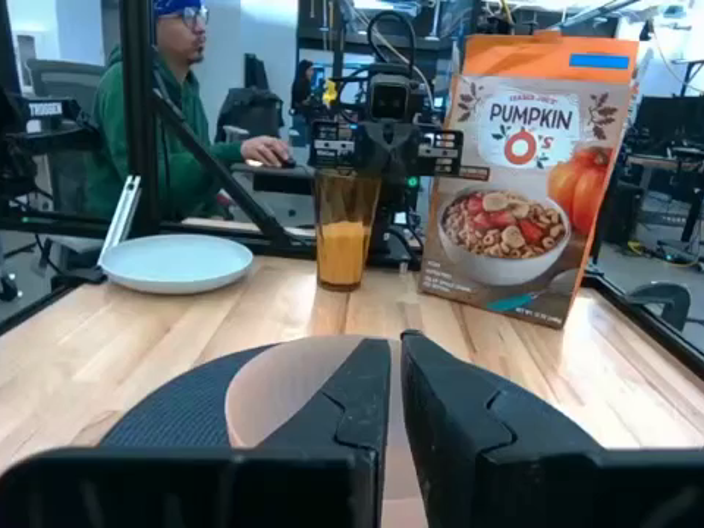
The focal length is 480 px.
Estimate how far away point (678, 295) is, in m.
0.653
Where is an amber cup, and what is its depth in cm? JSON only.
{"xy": [346, 192], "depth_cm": 60.6}
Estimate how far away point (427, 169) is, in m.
0.583
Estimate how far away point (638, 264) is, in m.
3.769
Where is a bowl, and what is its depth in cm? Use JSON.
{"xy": [490, 270], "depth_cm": 61.4}
